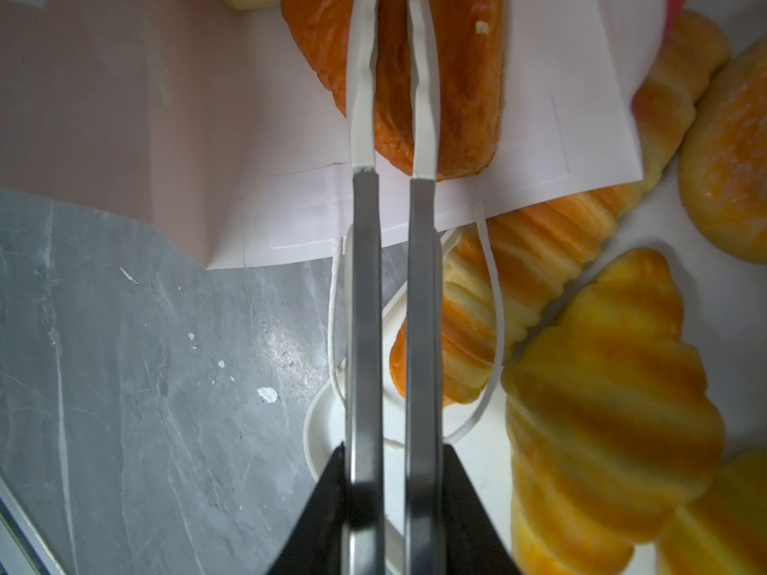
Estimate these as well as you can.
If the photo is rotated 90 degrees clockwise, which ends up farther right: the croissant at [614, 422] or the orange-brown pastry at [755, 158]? the orange-brown pastry
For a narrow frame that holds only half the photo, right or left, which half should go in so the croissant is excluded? left
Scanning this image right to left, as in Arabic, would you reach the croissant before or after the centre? before
